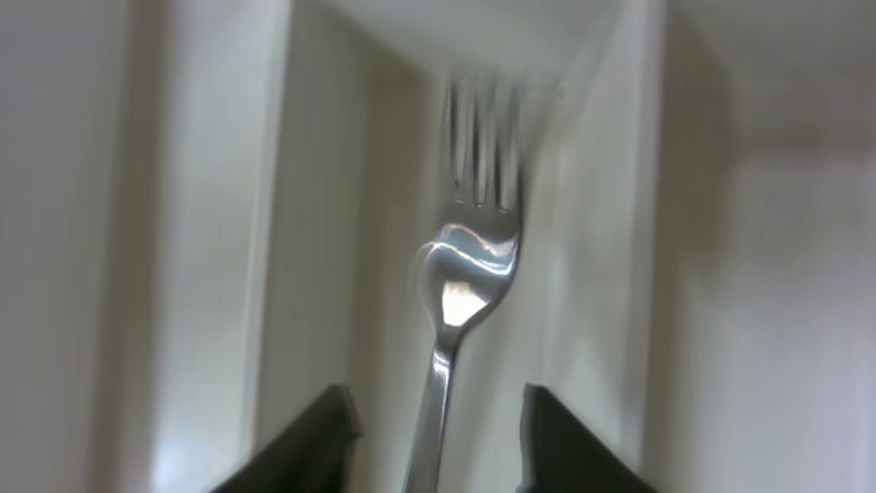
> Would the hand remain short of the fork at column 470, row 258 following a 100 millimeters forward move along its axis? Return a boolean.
False
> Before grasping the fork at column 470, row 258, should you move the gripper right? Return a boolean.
True
